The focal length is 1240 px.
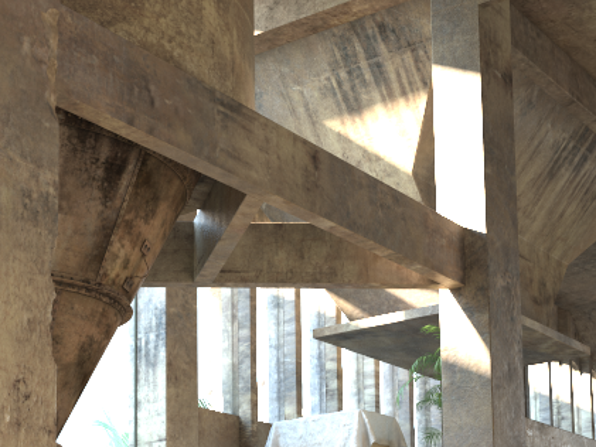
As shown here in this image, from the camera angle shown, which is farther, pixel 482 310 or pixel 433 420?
pixel 433 420

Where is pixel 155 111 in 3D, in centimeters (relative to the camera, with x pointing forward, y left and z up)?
(999, 105, 80)

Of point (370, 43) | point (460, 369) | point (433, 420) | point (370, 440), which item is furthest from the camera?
point (433, 420)

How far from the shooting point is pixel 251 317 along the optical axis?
17.1 m

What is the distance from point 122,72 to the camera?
981 cm

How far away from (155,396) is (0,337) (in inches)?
341

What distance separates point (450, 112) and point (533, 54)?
207 cm

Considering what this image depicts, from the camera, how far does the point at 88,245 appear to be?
1064 centimetres

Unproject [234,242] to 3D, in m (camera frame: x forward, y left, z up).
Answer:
(12.09, 0.59, -0.19)

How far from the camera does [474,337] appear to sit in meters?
13.0

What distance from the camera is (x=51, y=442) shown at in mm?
7245

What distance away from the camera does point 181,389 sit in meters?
15.8

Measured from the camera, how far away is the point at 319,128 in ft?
54.3

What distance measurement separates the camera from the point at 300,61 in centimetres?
1637

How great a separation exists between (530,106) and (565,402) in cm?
943

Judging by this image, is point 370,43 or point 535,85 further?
point 535,85

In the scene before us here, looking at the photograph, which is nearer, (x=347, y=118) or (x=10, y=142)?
(x=10, y=142)

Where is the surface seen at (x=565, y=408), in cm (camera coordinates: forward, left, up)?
(2456, -534, -359)

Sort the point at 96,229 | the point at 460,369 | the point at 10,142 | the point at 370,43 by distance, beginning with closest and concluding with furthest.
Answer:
the point at 10,142 → the point at 96,229 → the point at 460,369 → the point at 370,43

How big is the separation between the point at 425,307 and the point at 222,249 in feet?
14.9

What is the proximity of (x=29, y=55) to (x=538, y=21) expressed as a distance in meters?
9.12

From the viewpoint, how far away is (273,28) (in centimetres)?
1604

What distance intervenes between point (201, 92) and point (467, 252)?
4.06 meters
